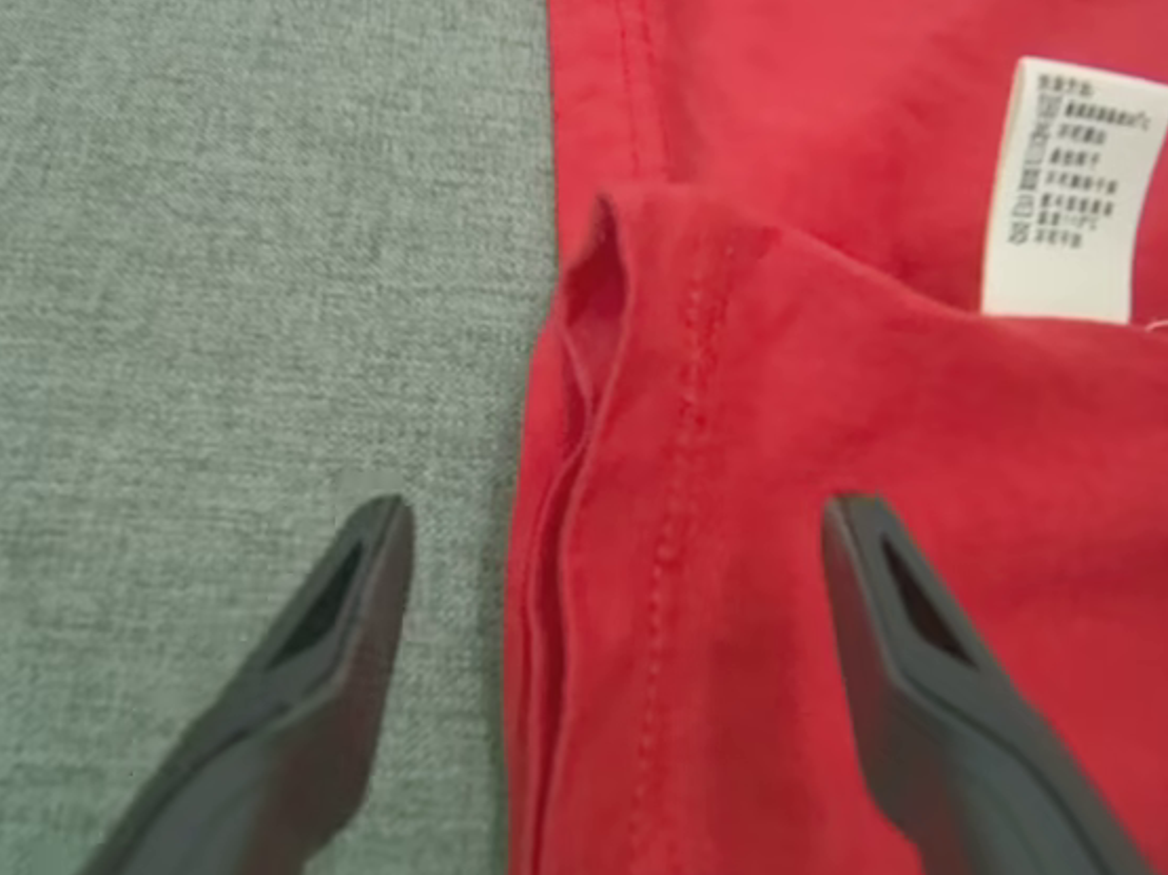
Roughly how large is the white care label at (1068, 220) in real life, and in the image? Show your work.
Physical span ≈ 3.1 cm
Edges: (1049, 316), (1098, 70)
Span in pixels = √((1098 - 1049)² + (316 - 70)²) = 251 px
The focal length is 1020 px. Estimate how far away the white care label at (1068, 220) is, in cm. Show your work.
Depth = focal length × physical span / span in pixels = 1020 × 3.1 / 251 = 12.6 cm
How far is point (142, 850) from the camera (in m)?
0.067
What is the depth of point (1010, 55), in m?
0.183
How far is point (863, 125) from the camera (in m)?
0.153
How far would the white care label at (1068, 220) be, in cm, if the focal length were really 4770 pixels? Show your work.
Depth = focal length × physical span / span in pixels = 4770 × 3.1 / 251 = 58.9 cm
